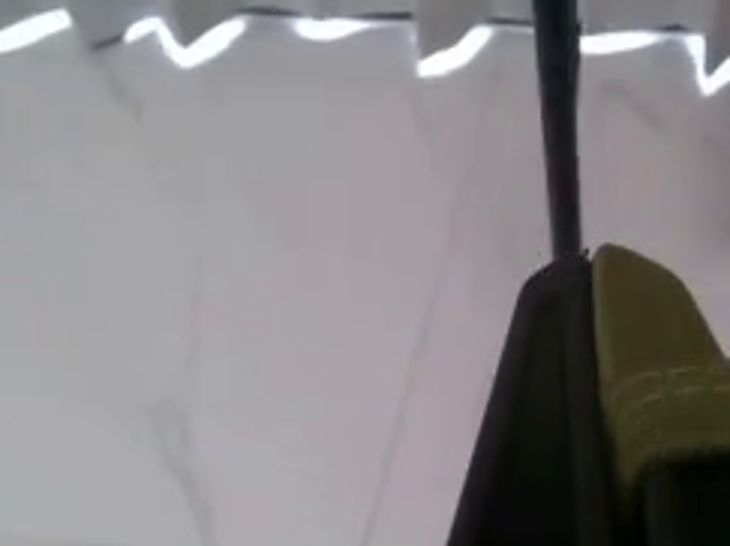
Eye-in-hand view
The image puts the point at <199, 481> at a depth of 1066 mm.
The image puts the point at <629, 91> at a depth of 1355 mm.
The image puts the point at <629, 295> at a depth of 83 mm.
